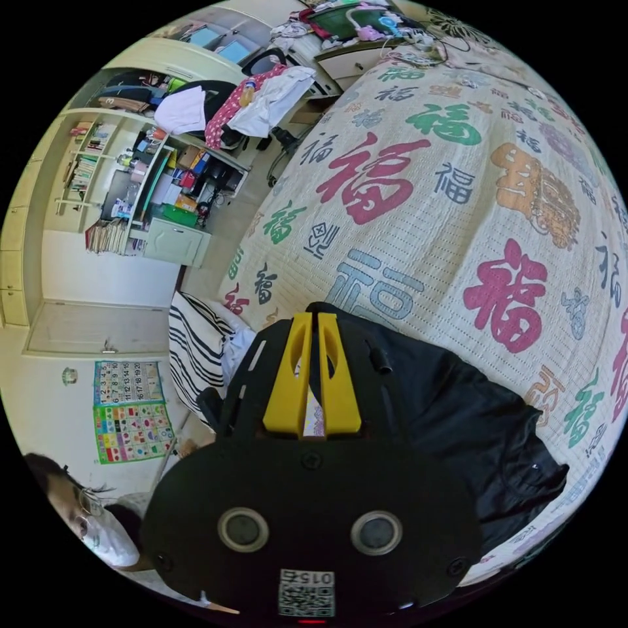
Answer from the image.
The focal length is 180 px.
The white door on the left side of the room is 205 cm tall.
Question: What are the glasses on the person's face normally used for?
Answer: Helping someone see more clearly

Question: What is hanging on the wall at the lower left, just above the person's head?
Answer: It is a colourful educational poster with rows of small pictures and characters.

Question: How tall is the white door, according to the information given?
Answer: The white door is 205 cm tall.

Question: Determine the additional camera distance of the striped folded cloth located at (x=193, y=353) over the spot at pixel (x=353, y=203).
Answer: About 123mm.

Question: How far is the spot at pixel (x=224, y=217) from me, looking through this camera?
Answer: It's 1643mm away.

Question: What's the depth of the spot at pixel (x=237, y=169) in this frame?
Answer: The spot at pixel (x=237, y=169) sits about 1388mm away.

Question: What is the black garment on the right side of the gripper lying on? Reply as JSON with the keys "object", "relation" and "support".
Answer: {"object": "black garment", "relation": "on", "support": "patterned bedspread"}

